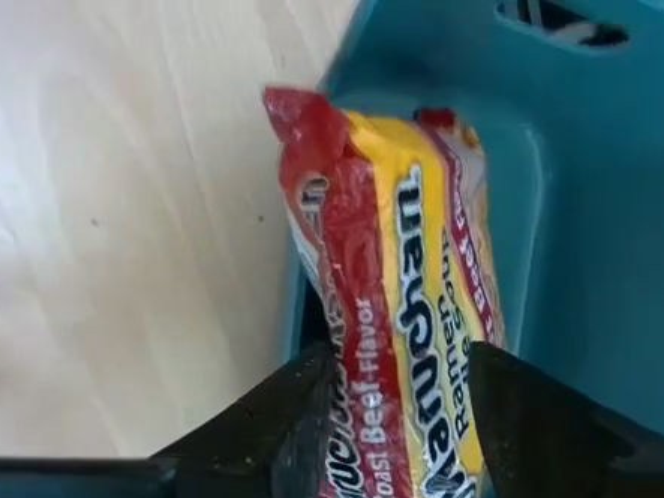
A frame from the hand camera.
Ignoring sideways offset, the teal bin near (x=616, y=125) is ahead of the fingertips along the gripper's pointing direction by 9.9 centimeters.
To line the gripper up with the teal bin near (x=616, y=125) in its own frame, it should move 9.1 centimeters to the right and 4.6 centimeters up.
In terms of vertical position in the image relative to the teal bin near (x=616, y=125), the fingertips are further down.
